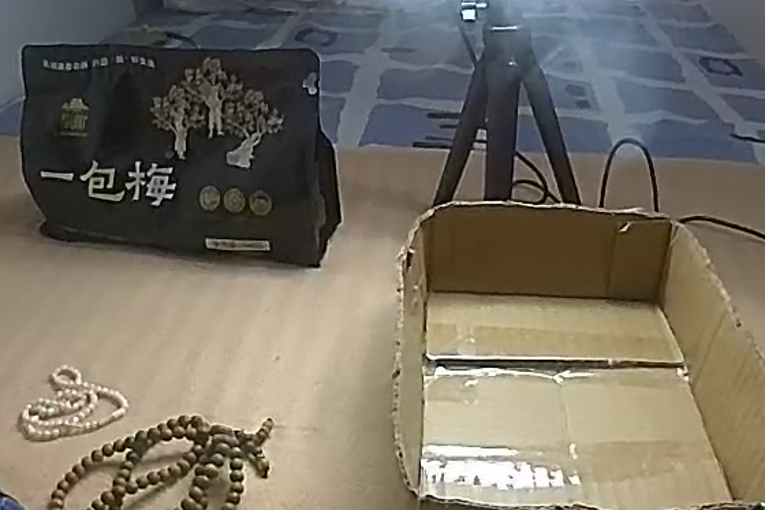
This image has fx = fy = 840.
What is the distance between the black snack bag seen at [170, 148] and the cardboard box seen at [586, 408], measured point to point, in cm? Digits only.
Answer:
33.5
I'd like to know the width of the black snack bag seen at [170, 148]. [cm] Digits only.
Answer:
14.4
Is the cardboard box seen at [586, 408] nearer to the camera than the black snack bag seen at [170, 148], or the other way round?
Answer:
cardboard box
